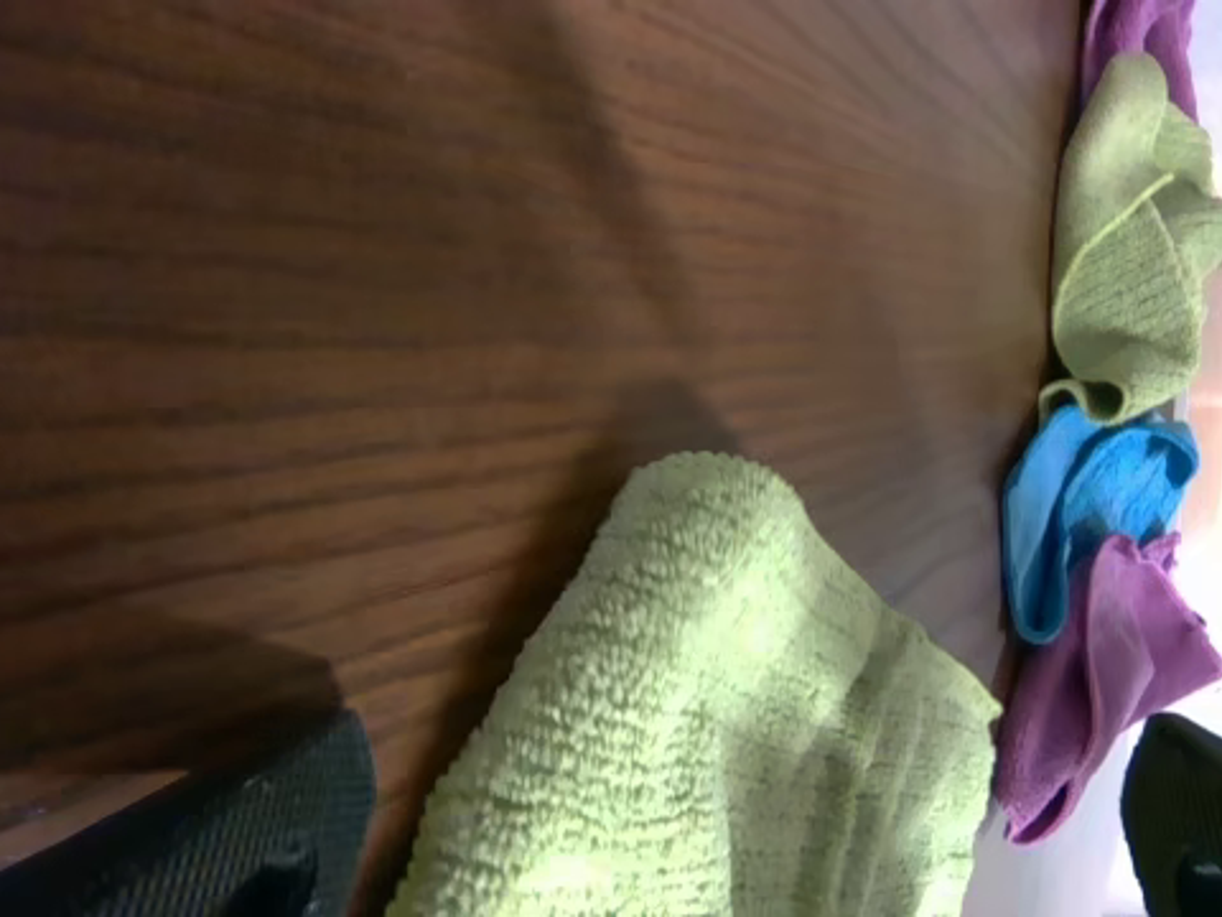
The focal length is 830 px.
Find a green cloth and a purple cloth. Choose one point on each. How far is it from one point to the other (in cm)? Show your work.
Green cloth: pixel (1144, 217), depth ~ 39.3 cm
Purple cloth: pixel (1131, 658), depth ~ 43.1 cm
Gap in the image plane ~ 22.0 cm
Depth gap = 43.1 - 39.3 = 3.8 cm
Distance = sqrt(gap in the image plane**2 + depth gap**2) = sqrt(22.0**2 + 3.8**2) = 22.3 cm
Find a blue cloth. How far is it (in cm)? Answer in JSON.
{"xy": [1098, 475], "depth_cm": 42.3}
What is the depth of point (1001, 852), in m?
0.40
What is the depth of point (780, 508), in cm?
14.3
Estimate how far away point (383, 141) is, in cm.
9.7
